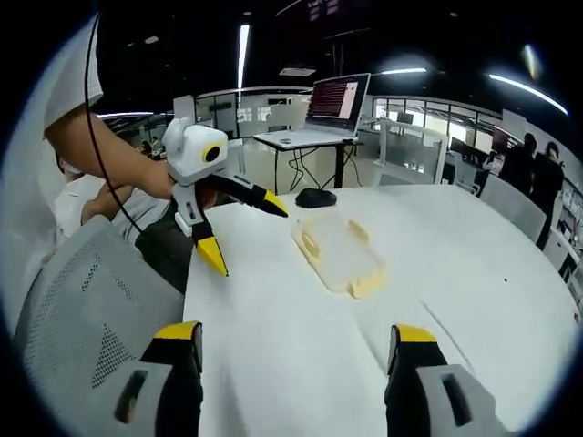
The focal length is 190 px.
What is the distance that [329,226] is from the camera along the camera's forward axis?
38.0 cm

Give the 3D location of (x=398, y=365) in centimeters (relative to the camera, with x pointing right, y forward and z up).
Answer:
(4.9, 6.3, -6.2)

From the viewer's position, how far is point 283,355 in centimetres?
17.5

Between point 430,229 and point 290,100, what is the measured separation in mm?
5073

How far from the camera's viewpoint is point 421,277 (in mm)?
252

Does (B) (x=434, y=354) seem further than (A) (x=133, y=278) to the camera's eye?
No

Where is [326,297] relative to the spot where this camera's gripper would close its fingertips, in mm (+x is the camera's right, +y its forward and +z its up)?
(34, 112, -30)

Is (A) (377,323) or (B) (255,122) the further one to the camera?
(B) (255,122)

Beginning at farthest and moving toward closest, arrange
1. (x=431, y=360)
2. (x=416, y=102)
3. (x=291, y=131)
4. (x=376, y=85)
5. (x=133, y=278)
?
(x=376, y=85) → (x=416, y=102) → (x=291, y=131) → (x=133, y=278) → (x=431, y=360)

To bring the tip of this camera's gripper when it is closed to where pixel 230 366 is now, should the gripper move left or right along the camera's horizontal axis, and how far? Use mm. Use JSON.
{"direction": "left", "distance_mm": 77}

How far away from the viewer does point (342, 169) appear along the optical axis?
2.543ft

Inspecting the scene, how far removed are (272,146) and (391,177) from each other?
910 millimetres

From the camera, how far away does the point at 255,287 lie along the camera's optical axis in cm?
25.8

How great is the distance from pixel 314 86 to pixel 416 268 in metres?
0.82

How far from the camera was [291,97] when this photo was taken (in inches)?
160.65

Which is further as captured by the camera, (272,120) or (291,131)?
(272,120)

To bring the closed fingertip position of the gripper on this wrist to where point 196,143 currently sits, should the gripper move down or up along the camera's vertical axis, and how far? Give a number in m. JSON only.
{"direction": "up", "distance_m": 0.158}

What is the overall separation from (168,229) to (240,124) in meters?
4.68

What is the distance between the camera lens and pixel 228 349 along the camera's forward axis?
0.18 metres

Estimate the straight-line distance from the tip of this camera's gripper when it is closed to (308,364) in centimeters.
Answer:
9.0

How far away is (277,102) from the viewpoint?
4.11 metres

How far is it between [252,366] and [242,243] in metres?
0.22

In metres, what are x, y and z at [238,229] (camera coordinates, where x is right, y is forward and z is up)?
(-0.110, 0.383, 0.005)

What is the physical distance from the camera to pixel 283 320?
0.21 m

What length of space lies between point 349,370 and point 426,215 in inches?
17.17

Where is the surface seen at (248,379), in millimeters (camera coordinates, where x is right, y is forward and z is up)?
(-45, 150, -150)

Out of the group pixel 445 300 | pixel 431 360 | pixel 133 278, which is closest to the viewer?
pixel 431 360
